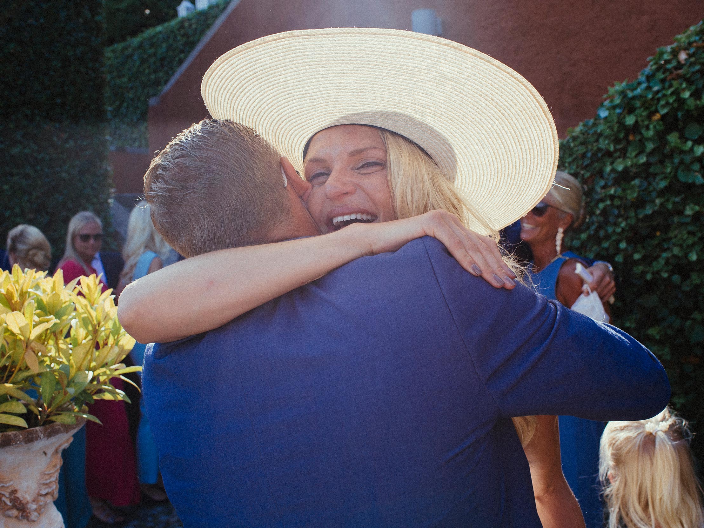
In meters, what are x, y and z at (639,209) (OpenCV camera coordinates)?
(1.99, -0.38, 3.93)

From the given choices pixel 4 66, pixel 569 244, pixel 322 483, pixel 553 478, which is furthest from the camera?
pixel 4 66

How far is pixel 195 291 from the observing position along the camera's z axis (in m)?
1.31

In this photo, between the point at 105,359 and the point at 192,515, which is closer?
the point at 192,515

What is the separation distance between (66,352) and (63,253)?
8458 mm

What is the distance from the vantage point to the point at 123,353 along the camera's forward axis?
2.39 m

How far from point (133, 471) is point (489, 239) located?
4.69 m

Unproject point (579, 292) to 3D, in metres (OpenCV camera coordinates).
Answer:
(1.46, 0.18, 3.64)

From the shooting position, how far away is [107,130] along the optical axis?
10017 millimetres

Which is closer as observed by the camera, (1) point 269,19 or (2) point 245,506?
(2) point 245,506

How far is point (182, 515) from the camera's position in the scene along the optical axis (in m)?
1.38

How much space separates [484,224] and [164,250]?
164 inches

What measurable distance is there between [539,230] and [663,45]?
15.1 feet

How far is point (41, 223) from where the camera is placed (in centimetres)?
926

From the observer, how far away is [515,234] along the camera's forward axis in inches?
174

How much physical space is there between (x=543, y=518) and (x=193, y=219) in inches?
59.4

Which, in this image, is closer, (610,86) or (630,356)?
(630,356)

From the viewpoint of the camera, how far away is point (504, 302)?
4.00 ft

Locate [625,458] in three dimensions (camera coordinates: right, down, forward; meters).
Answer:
(1.38, 0.98, 2.87)

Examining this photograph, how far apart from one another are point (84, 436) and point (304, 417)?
4.12 meters

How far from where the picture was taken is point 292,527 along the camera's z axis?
1220mm

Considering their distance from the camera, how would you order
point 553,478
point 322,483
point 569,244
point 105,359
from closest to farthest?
point 322,483 < point 553,478 < point 105,359 < point 569,244

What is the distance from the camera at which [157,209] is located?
1.45 m
